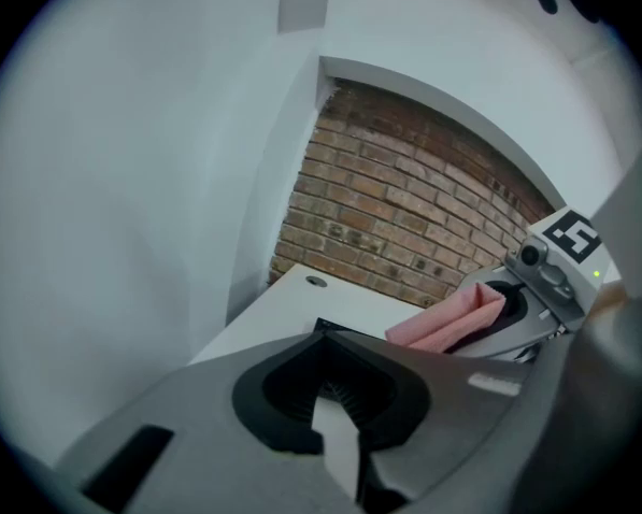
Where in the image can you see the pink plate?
I can't see the pink plate here.
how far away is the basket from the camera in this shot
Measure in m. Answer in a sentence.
I don't see the basket anywhere in the frame.
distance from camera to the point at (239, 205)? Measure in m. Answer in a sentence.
The point at (239, 205) is at a depth of 0.344 meters.
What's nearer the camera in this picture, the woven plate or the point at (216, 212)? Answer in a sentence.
I don't see the woven plate anywhere in the frame.
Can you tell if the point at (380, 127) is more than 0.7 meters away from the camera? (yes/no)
No.
